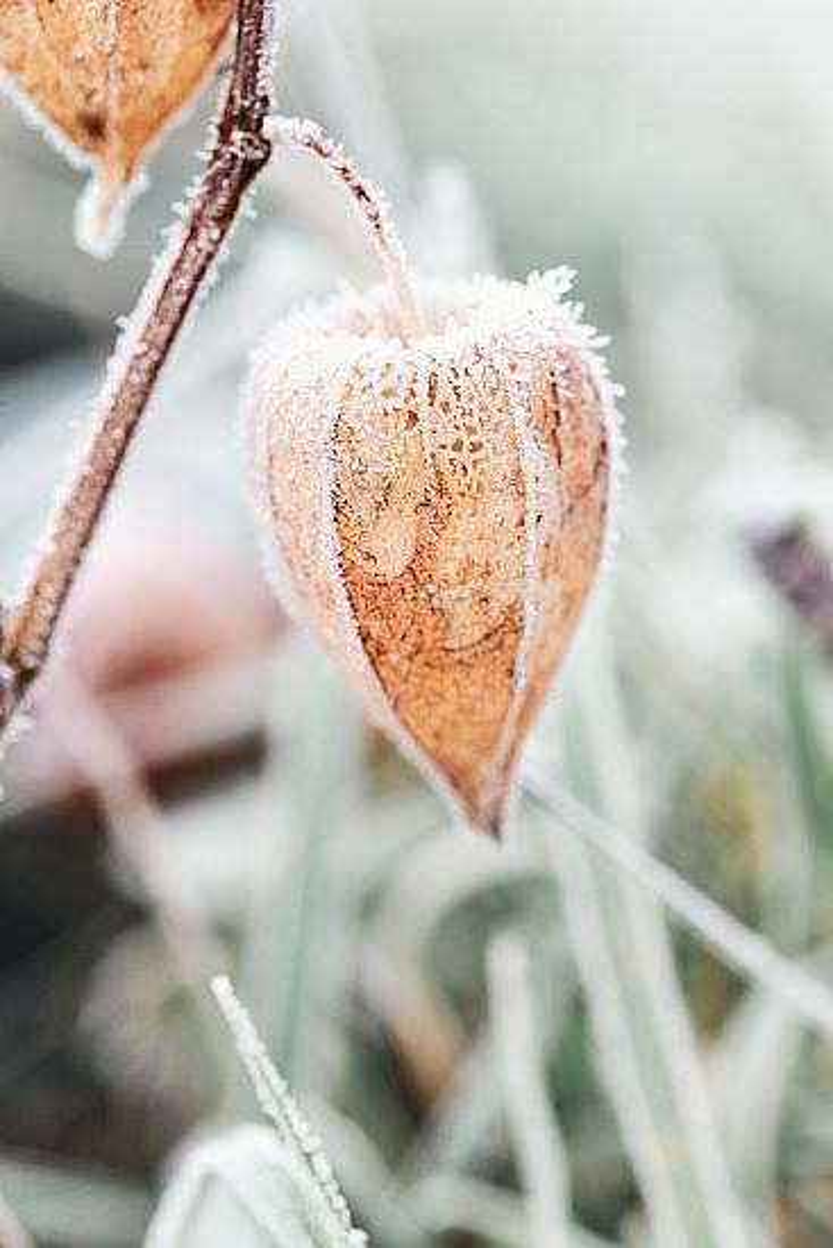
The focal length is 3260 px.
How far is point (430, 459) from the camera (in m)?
0.295
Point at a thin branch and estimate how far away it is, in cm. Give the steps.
Pixel: (364, 209)
Opposite edges: (298, 119), (423, 327)
Size in pixels = sqrt((423 - 298)**2 + (327 - 119)**2) = 243 px
True size ~ 2.3 cm
Distance = focal length * true size / size in pixels = 3260 * 2.3 / 243 = 30.9 cm
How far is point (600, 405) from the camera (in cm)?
30.8
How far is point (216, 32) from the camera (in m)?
0.305
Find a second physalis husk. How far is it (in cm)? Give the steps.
Pixel: (436, 509)
Opposite edges: (418, 282), (468, 822)
Size in pixels = sqrt((468 - 418)**2 + (822 - 282)**2) = 542 px
True size ~ 5.0 cm
Distance = focal length * true size / size in pixels = 3260 * 5.0 / 542 = 30.1 cm
